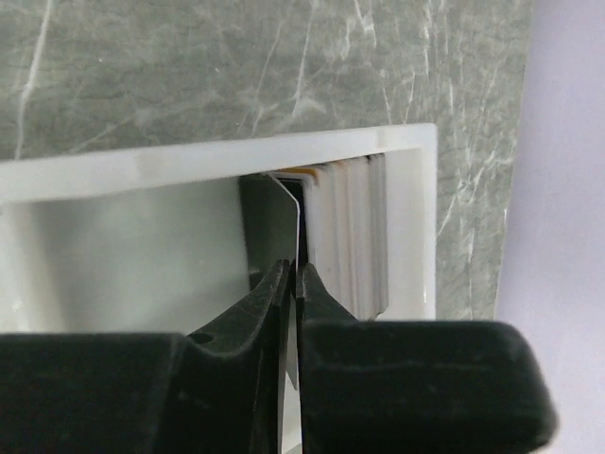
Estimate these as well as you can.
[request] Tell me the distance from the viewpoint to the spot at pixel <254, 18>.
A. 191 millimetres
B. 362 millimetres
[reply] A.
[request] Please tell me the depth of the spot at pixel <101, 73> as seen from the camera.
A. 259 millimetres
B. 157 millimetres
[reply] B.
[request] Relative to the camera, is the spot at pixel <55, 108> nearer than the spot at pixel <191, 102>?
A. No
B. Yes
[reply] B.
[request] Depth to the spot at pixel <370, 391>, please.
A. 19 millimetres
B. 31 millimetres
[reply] B.
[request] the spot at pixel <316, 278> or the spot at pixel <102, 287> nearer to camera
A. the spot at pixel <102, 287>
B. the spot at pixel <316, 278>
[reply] B.
